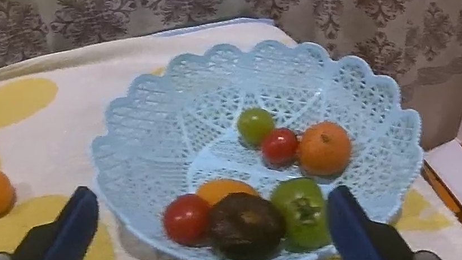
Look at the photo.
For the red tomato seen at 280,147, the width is 28 mm.
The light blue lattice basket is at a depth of 275 mm.
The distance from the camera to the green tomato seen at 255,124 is 261 mm.
